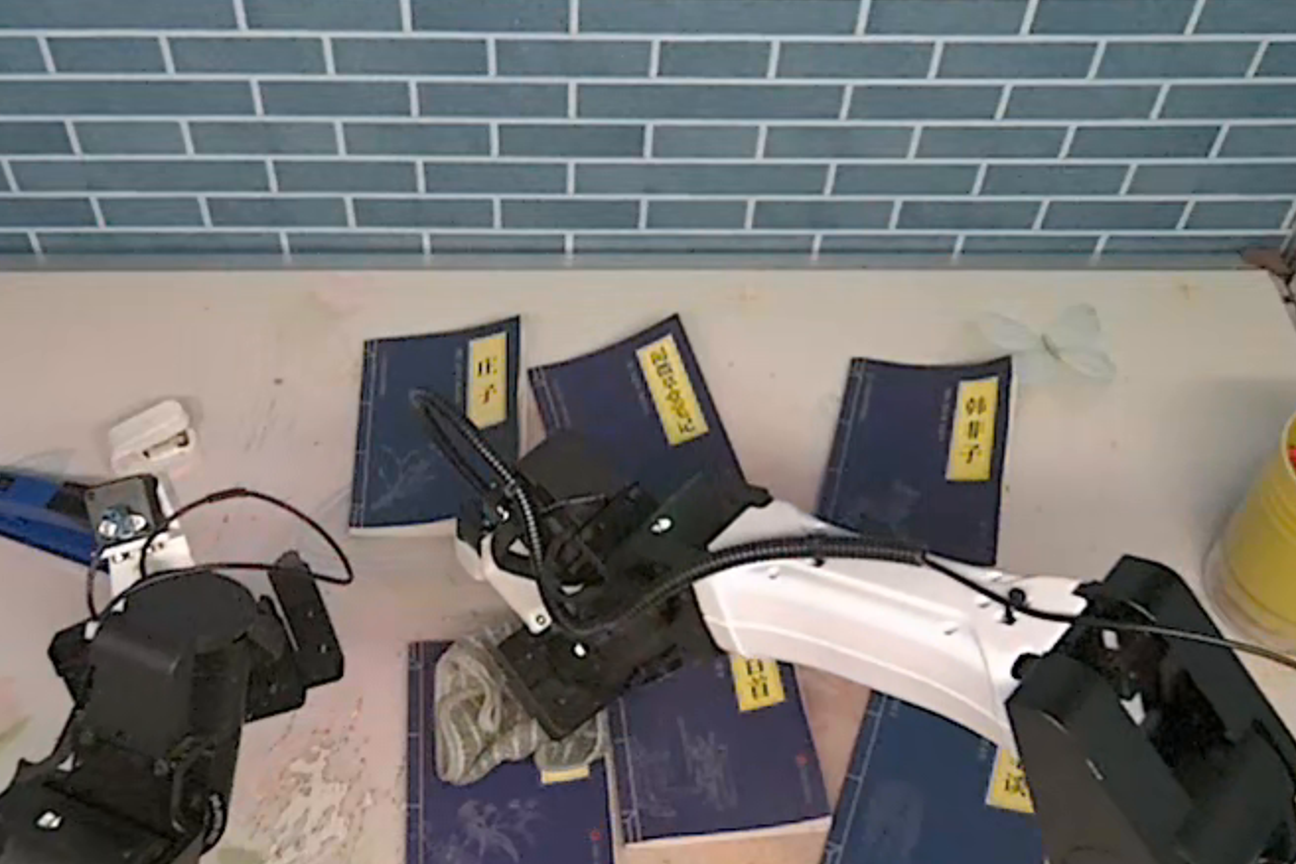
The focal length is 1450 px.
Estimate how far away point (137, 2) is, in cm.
106.9
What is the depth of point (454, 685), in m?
0.932
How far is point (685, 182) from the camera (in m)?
1.210
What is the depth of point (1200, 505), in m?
1.097
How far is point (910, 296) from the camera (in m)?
1.235
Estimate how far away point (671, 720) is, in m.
0.955
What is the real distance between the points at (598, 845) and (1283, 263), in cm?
81.3
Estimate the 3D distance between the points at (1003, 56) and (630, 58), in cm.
28.5
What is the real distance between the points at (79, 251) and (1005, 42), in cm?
78.4
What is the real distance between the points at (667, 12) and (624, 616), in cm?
55.2
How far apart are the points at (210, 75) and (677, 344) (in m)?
0.416
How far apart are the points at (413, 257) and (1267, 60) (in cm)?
70.9
